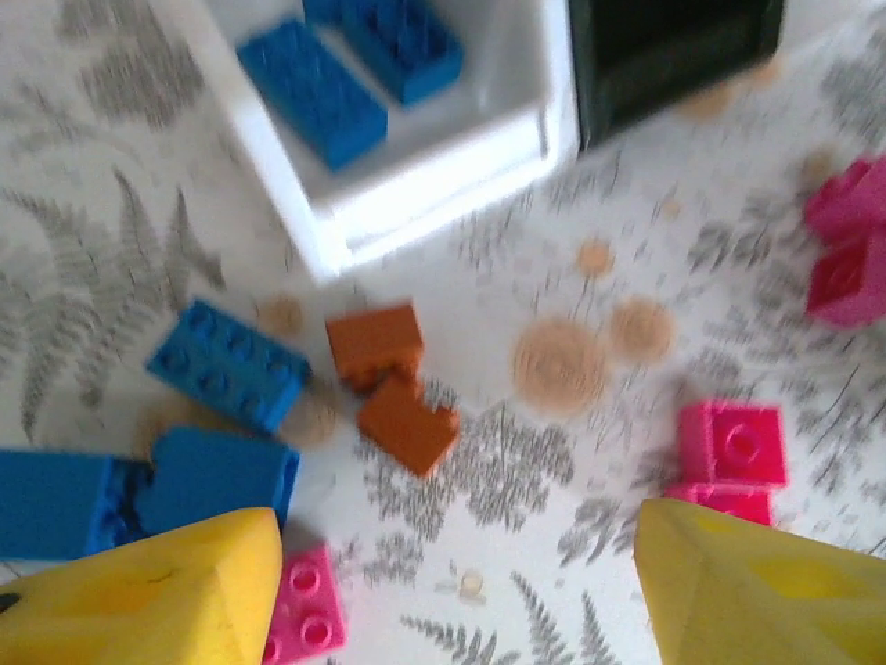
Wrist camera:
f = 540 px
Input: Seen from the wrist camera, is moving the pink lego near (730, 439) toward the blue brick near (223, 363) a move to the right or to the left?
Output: left
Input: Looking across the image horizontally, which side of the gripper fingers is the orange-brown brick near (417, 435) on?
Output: left
